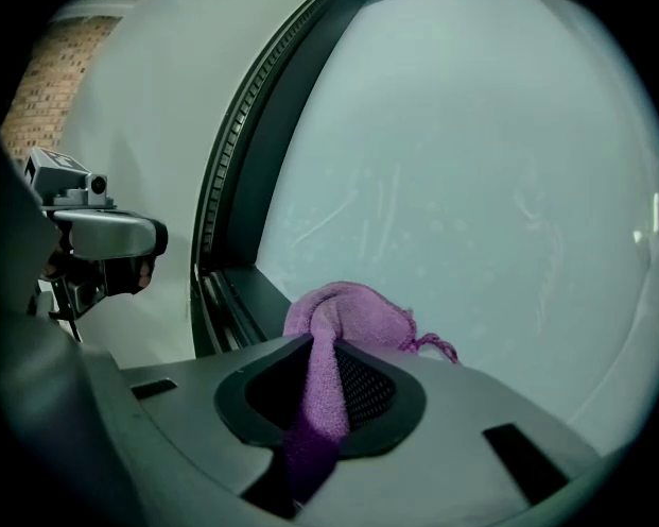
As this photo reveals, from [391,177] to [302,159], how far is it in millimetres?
127

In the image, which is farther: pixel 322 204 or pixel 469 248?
pixel 322 204

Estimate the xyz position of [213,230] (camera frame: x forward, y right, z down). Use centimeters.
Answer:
(18.5, -15.5, -4.4)

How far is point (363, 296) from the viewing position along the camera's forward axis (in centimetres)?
12.2

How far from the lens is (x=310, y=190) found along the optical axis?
0.174 meters

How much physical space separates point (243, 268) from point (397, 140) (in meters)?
0.252

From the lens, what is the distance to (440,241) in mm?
96

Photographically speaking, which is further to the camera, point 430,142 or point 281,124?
point 281,124

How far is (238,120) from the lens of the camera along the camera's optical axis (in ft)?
0.478

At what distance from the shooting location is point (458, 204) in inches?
3.40

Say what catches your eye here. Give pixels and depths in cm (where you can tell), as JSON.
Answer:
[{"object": "rail", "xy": [247, 294]}, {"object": "cloth", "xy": [346, 316], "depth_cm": 12.0}]

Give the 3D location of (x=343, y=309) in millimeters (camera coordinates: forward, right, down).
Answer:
(122, 11, 36)

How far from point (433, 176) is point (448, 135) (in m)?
0.038

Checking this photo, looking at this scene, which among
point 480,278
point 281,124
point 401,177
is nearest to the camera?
point 480,278

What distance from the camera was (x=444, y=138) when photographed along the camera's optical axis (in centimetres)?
8.6

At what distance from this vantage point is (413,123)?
9.9cm

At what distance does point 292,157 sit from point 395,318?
235mm

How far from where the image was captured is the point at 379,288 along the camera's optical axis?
125 mm
